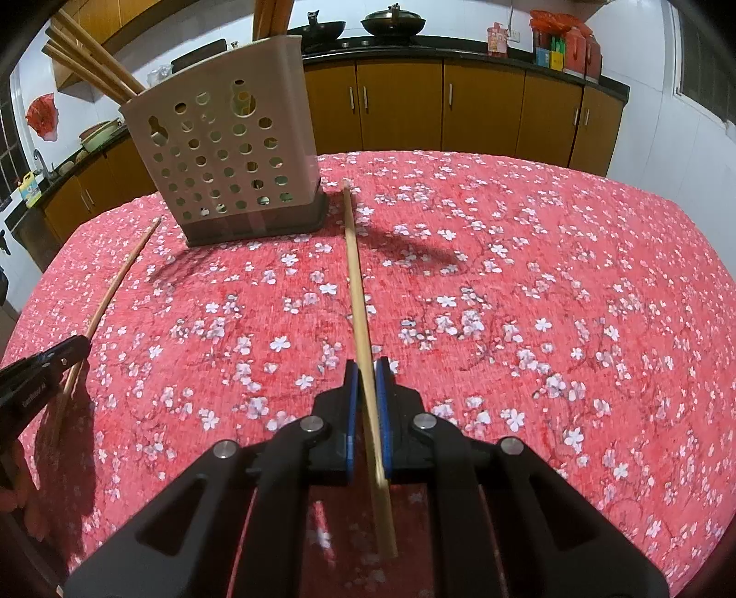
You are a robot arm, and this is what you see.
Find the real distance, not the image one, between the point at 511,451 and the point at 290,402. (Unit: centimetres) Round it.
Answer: Approximately 10 cm.
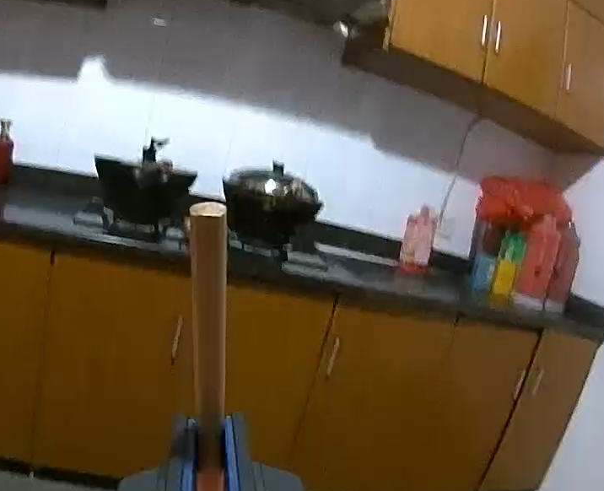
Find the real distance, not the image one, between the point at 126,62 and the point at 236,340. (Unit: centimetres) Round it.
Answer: Approximately 104 cm.
